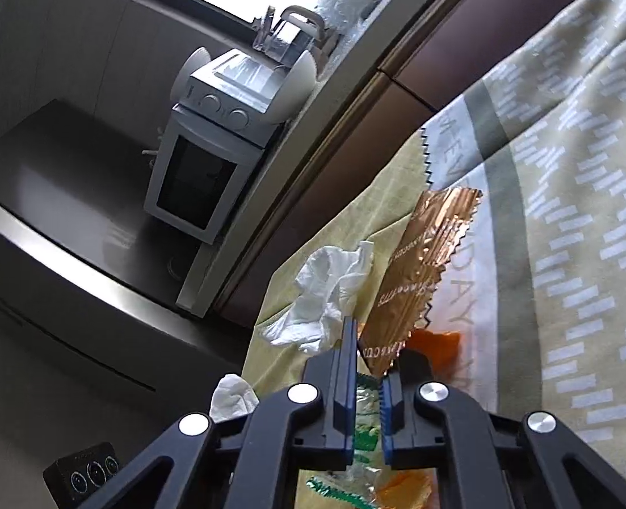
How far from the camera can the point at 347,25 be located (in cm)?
73.5

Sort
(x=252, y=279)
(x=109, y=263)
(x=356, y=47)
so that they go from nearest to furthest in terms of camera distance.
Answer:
(x=356, y=47)
(x=252, y=279)
(x=109, y=263)

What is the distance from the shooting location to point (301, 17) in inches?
31.34

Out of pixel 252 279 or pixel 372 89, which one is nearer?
pixel 372 89

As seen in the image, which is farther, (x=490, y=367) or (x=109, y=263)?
(x=109, y=263)

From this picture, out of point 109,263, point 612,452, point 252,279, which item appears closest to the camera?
point 612,452

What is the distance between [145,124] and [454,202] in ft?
4.279

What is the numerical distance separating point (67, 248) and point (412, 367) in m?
0.998

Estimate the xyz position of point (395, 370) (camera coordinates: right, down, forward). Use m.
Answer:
(0.022, 0.033, 0.092)

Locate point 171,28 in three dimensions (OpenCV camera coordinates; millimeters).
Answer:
(-488, -710, 887)

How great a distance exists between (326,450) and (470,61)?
19.97 inches

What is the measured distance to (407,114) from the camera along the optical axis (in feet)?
1.568

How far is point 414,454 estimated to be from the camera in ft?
0.217

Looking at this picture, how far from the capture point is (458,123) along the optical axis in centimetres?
22.5

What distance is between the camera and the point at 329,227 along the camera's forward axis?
408mm

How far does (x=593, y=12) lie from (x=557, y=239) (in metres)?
0.155

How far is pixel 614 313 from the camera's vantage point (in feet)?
0.288

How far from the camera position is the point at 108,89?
3.385ft

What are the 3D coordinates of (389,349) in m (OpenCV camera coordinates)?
(0.021, 0.027, 0.095)

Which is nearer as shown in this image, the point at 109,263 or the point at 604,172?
the point at 604,172

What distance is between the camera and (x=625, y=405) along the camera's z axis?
7.0cm

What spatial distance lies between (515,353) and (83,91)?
149.9 centimetres

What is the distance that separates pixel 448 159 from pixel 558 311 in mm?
147
